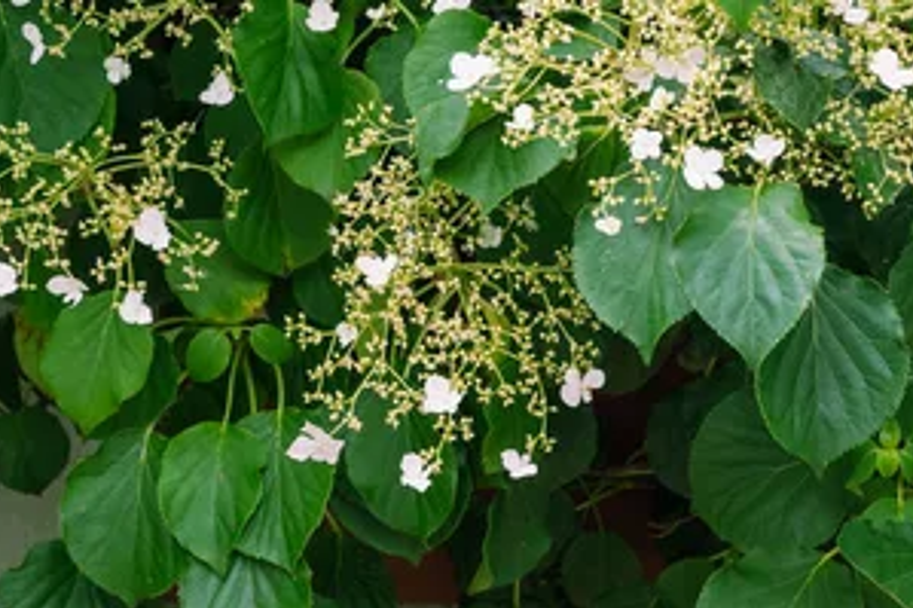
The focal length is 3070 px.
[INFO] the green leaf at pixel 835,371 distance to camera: 1.35 metres
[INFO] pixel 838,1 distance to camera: 1.32 metres
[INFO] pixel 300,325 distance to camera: 1.41 metres
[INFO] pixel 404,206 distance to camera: 1.36 metres
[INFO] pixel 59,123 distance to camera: 1.40 metres
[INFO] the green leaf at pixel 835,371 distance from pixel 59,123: 0.37 metres
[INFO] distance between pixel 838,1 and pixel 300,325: 0.29 metres
